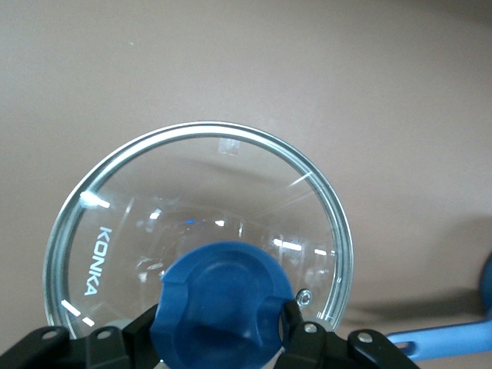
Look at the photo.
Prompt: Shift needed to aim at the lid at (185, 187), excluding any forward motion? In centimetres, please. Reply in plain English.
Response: The planar move that aligns the end effector with the lid at (185, 187) is 6.3 centimetres to the left and 4.6 centimetres up.

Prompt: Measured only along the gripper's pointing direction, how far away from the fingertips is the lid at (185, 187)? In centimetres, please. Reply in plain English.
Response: Measured along the approach axis, the fingertips are short of the lid at (185, 187) by 18.7 centimetres.

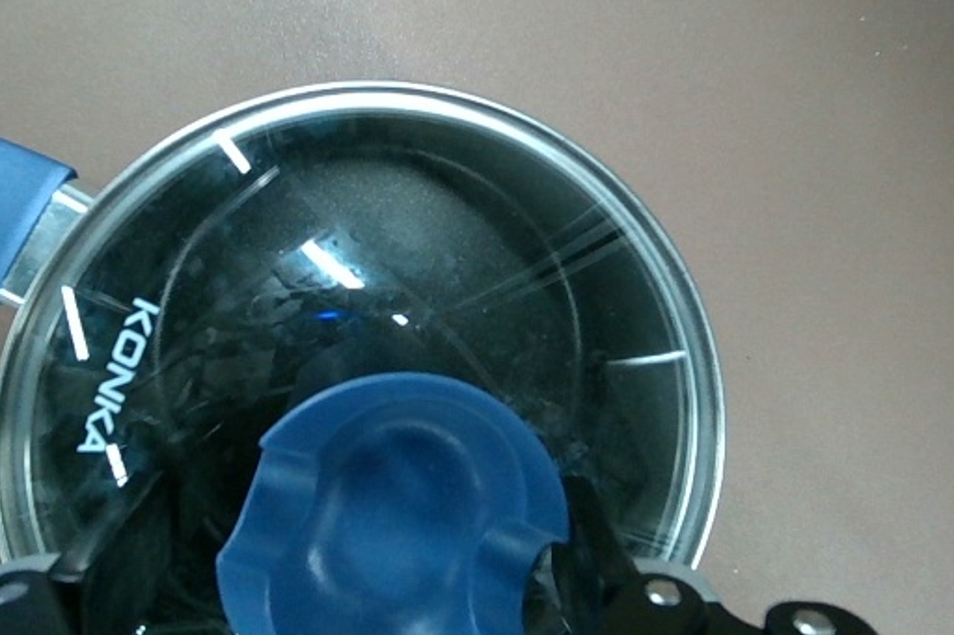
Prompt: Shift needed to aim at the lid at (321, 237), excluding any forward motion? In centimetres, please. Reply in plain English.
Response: The planar move that aligns the end effector with the lid at (321, 237) is 1.2 centimetres to the left and 5.6 centimetres up.

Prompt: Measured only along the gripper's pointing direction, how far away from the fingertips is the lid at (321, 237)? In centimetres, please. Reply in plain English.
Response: Measured along the approach axis, the fingertips are short of the lid at (321, 237) by 2.9 centimetres.

